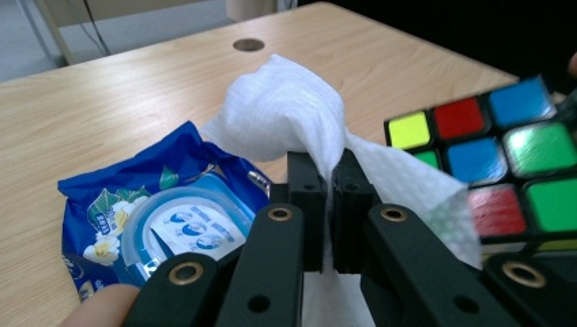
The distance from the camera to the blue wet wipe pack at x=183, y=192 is 0.206 metres.
